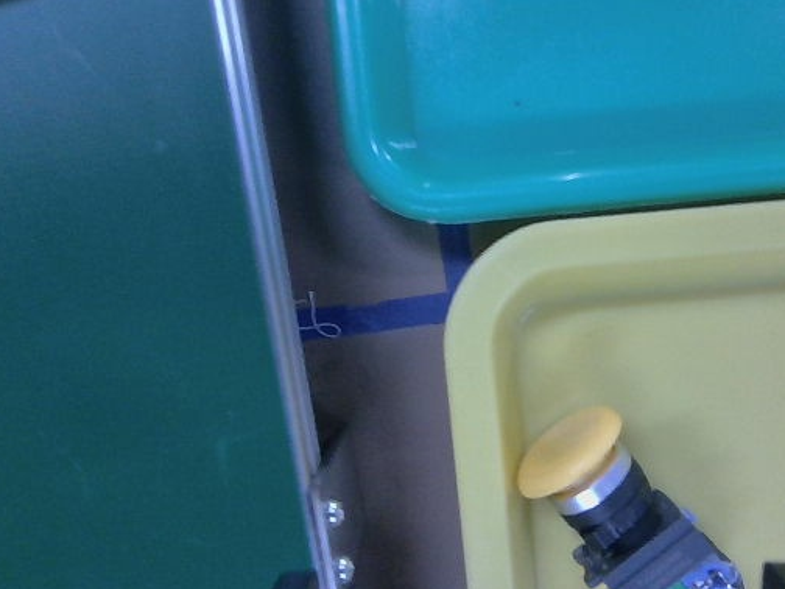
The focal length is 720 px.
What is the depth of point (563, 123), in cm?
23.8
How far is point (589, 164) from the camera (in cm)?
22.1
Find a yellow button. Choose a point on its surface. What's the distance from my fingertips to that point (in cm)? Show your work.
Where the fingertips would meet: at (536, 583), depth ≈ 16.0 cm
Yellow button: at (575, 446), depth ≈ 21.6 cm
Ahead = object depth − fingertip depth = 21.6 − 16.0 = 5.6 cm
Right of the fingertips ≈ 1.6 cm
Down from the fingertips ≈ -2.1 cm
Straight-line distance = √(ahead² + right² + down²) = √(5.6² + 1.6² + (-2.1)²) = 6.2 cm
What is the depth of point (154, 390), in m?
0.169
